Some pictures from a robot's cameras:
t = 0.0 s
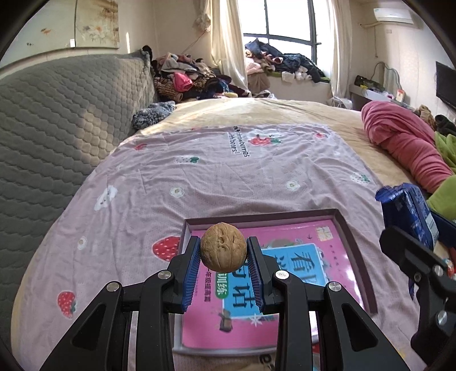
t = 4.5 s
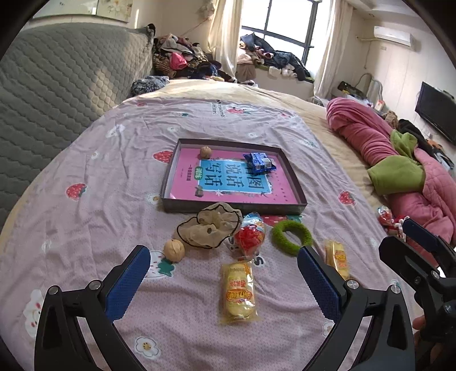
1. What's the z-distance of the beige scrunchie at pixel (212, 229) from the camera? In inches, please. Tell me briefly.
Around 9.9 in.
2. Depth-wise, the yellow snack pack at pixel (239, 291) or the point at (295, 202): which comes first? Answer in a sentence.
That's the yellow snack pack at pixel (239, 291).
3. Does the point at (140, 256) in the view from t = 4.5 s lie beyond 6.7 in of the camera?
No.
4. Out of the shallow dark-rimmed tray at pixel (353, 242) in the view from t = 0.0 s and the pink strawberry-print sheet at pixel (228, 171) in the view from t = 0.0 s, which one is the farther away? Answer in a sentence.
The pink strawberry-print sheet lies farther out.
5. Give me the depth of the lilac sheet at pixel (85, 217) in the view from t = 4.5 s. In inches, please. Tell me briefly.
Roughly 10.6 in.
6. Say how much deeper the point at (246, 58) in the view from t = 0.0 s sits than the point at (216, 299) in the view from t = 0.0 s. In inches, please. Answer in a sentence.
It's 66.1 in farther away.
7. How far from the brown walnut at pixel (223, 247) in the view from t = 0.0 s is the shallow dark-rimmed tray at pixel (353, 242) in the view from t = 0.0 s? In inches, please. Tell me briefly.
Estimated: 11.0 in.
